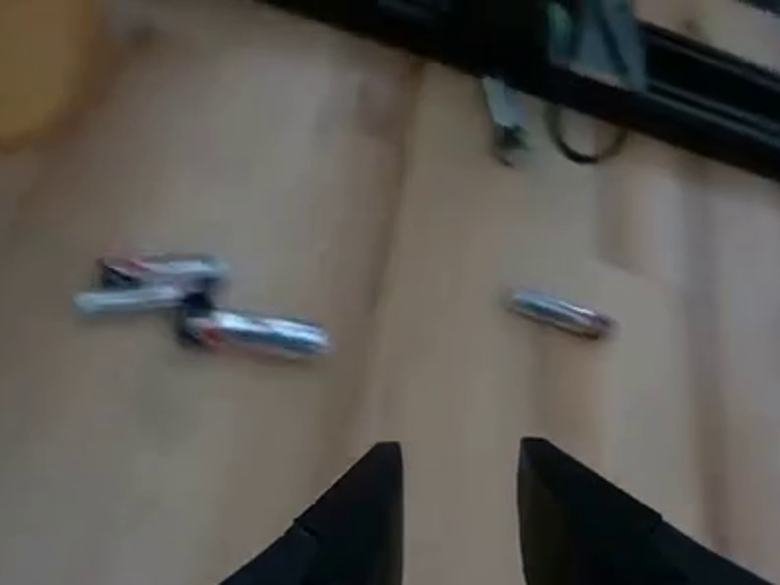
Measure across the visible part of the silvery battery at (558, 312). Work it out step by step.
Actual size: about 4.5 cm
Opposite edges: (508, 295), (610, 331)
Size in pixels = sqrt((610 - 508)^2 + (331 - 295)^2) = 108 px
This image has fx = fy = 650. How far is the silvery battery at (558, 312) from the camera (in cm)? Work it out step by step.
Depth = focal length * actual size / size in pixels = 650 * 4.5 / 108 = 27.1 cm
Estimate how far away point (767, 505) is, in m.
0.253
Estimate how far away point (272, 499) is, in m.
0.204
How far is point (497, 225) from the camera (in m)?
0.288
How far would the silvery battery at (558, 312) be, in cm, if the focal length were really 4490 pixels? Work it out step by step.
Depth = focal length * actual size / size in pixels = 4490 * 4.5 / 108 = 187.1 cm
